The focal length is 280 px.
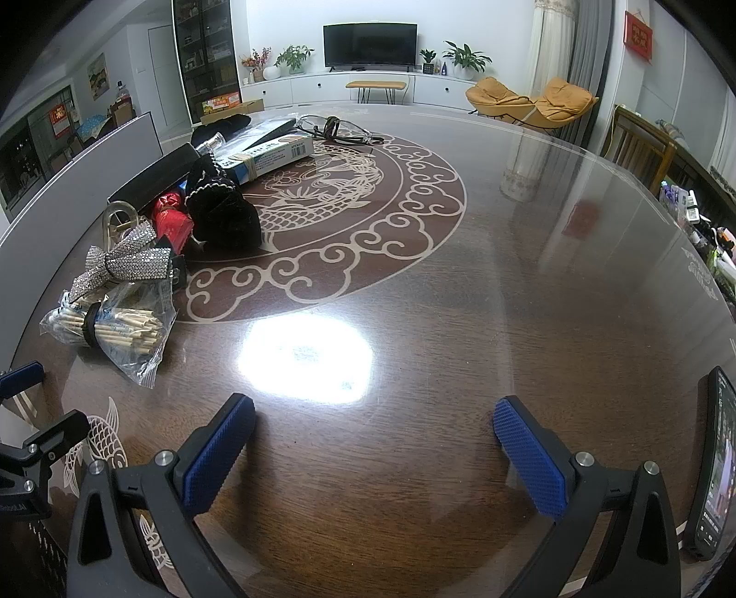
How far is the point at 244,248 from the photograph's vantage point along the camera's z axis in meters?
0.179

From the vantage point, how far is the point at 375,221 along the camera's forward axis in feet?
0.634

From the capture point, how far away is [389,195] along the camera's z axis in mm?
216

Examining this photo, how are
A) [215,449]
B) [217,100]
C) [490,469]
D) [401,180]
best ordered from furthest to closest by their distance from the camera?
[217,100] > [401,180] > [490,469] > [215,449]

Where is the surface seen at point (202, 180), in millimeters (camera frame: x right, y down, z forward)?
(-119, -95, 157)

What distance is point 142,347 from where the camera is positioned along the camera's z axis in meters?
0.112

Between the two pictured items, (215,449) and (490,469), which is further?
(490,469)

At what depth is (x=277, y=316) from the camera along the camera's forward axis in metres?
0.145

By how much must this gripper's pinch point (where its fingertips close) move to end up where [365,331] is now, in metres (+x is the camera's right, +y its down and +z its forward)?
(-0.004, -0.028, 0.010)

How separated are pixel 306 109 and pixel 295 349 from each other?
0.522 meters

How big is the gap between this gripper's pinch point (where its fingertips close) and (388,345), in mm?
24

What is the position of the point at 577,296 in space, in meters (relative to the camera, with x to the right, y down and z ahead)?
(0.137, -0.013, 0.154)

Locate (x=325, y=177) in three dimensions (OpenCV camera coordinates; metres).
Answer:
(-0.042, -0.127, 0.237)

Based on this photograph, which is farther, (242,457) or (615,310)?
(615,310)

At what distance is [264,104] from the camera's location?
2280mm

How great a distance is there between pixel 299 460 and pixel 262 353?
0.055 m

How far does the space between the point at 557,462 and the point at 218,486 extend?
0.105m

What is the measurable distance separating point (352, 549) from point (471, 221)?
8.41 inches

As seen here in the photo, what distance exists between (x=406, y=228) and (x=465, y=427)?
134 millimetres

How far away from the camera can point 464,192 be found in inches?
8.76

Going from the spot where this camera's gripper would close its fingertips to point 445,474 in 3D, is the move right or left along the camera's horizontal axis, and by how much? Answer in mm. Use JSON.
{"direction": "right", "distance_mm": 28}

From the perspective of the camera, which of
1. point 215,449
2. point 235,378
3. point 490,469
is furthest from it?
point 235,378

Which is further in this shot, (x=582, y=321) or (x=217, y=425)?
(x=582, y=321)

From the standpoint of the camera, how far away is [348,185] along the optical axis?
0.745 ft

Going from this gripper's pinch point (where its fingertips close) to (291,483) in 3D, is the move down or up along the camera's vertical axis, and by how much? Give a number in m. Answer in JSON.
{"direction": "down", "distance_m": 0.031}

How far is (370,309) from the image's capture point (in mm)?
147

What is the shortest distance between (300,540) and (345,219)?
0.193 m
